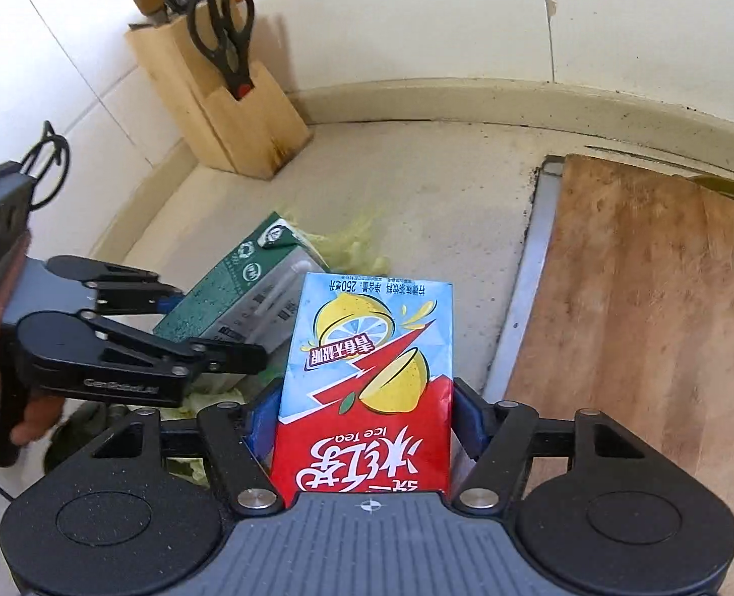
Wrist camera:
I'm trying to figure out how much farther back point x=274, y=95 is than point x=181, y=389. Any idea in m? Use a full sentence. The distance from the camera to point x=274, y=95 exceeds that to point x=181, y=389 by 0.186 m.
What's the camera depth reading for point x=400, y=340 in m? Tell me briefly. Point x=400, y=340 sits 0.128 m from the camera.
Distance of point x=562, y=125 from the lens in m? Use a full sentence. The distance from the camera to point x=562, y=125 comes out to 0.268 m.
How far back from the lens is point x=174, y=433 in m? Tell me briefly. Point x=174, y=433 has a depth from the camera of 0.078 m.
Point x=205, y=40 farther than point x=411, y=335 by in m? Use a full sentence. Behind point x=411, y=335, at a greater camera distance, sits point x=205, y=40, by 0.114 m.
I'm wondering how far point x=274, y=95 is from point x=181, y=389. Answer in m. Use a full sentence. The actual distance between point x=181, y=389 and point x=274, y=95 is close to 0.307 m.
